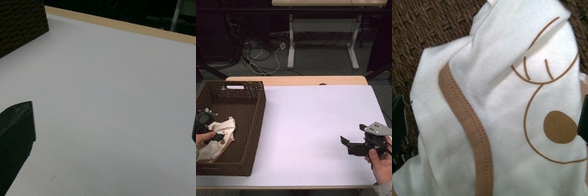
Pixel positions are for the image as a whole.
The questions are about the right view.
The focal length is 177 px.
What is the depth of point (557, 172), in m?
0.12
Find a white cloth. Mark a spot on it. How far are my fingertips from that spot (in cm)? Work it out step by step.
Where the fingertips would meet: pixel (496, 108), depth: about 11.2 cm
White cloth: pixel (499, 110), depth: about 11.9 cm
Ahead = object depth - fingertip depth = 11.9 - 11.2 = 0.7 cm
Right of the fingertips: about 0.3 cm
Down from the fingertips: about 0.2 cm
Total distance = sqrt(ahead^2 + right^2 + down^2) = sqrt(0.7^2 + 0.3^2 + 0.2^2) = 0.8 cm
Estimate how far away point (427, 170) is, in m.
0.12
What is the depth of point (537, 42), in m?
0.11
